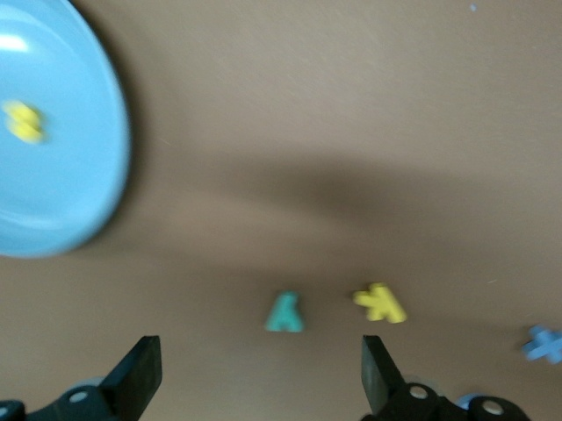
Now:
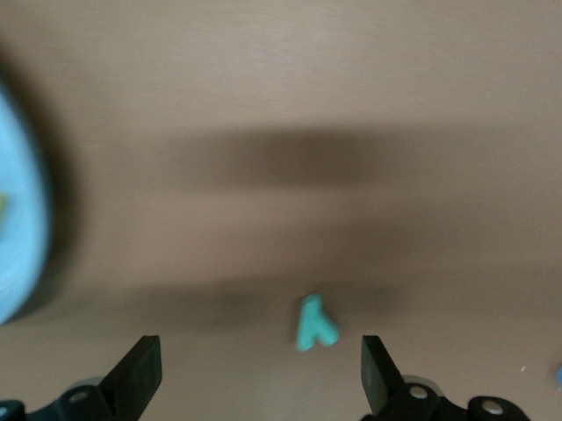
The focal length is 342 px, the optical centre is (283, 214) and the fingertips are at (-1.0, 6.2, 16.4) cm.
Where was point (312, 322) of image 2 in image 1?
[284, 311]
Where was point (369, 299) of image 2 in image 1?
[333, 305]
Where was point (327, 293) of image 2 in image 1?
[303, 293]
